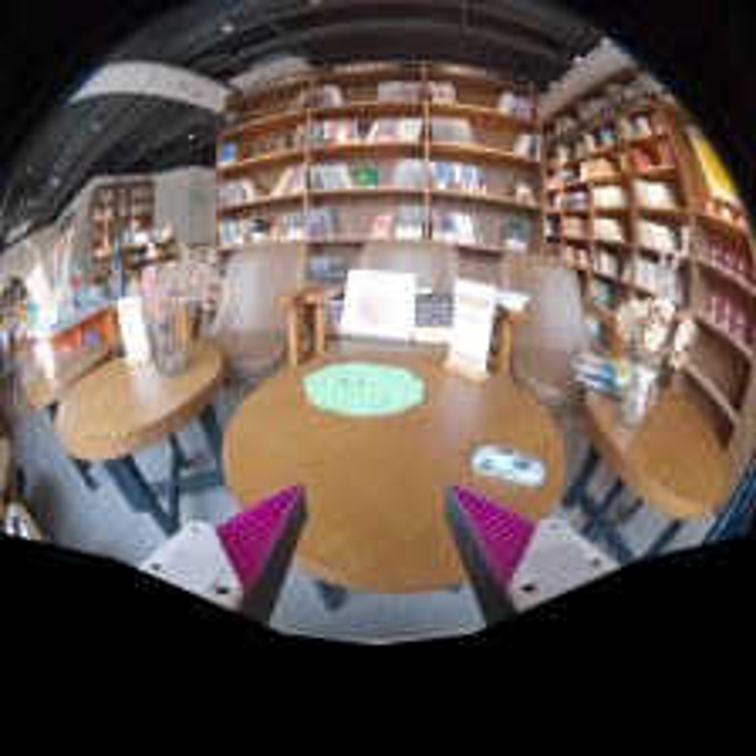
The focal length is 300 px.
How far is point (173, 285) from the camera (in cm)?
56.1
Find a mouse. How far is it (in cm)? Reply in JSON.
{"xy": [507, 464], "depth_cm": 39.5}
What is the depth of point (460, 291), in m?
0.645
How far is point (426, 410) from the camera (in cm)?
55.4
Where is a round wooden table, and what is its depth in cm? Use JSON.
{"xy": [356, 474], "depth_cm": 40.1}
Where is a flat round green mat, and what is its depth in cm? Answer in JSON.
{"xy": [366, 389], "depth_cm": 61.5}
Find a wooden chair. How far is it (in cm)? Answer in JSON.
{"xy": [318, 325], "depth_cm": 111.8}
